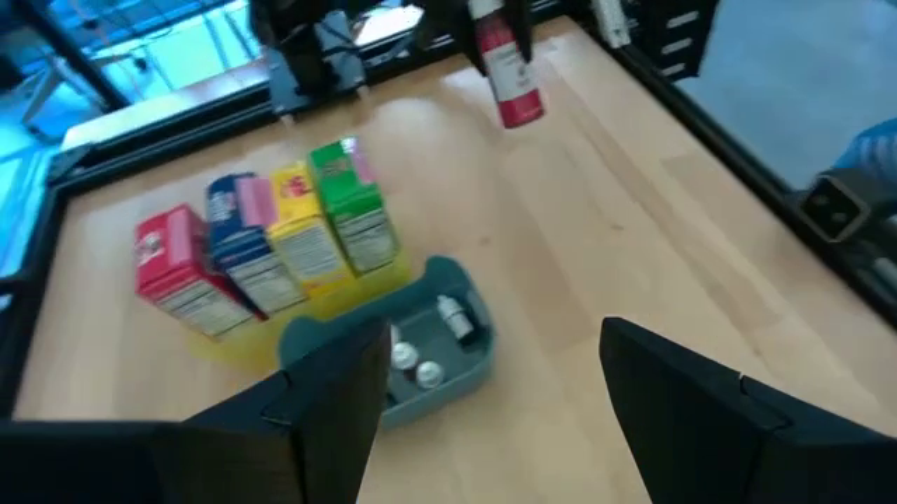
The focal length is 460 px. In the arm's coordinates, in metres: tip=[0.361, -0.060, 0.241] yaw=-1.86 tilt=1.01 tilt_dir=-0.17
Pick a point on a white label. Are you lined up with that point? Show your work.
White label: pixel (512, 77)
Going straight down, the gripper lands: below the image
Gap right in the image ≈ 0.015 m
Gap up in the image ≈ 0.250 m
Image right, in the arm's axes = (cos(yaw), sin(yaw)) = (cos(-1.86), sin(-1.86)) = (-0.285, -0.958)
Image up, in the arm's axes = (-sin(yaw), cos(yaw)) = (0.958, -0.285)
Move = gap right × image right + gap up × image up = 0.015 × (-0.285, -0.958) + 0.250 × (0.958, -0.285) = (0.235, -0.086) m
Target = tip + move = (0.361, -0.060) + (0.235, -0.086) = (0.596, -0.146) m
Length of the move = √(0.235² + (-0.086)²) = 0.250 m
Lined up (within 0.02 m)? 0.250 ≥ 0.02, so no
